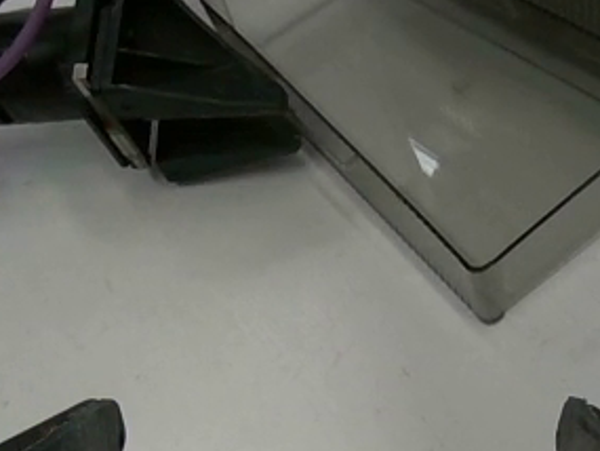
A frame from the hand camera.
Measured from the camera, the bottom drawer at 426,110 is 17.6 in away.
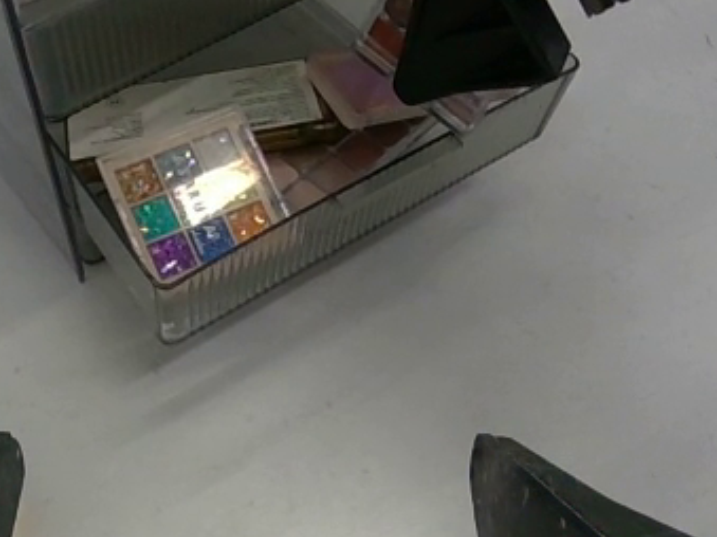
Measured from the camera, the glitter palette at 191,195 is 14.8 in away.
